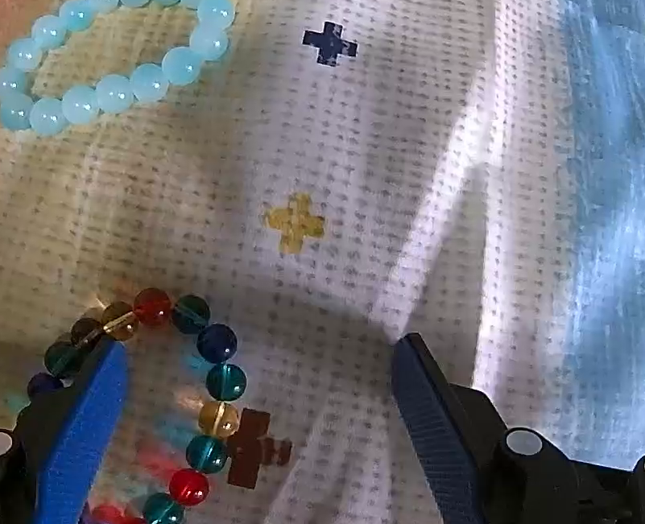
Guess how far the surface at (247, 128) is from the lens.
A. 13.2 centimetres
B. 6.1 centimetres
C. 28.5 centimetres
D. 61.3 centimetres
A.
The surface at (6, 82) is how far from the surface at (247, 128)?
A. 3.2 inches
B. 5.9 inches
A.
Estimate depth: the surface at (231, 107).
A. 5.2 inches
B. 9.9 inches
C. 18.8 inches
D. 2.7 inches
A.
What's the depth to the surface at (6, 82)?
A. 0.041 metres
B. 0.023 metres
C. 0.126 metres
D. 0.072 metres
C.
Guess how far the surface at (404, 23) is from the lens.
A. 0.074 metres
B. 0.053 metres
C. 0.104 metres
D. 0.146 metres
D.
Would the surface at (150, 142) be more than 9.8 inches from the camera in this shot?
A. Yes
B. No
B.
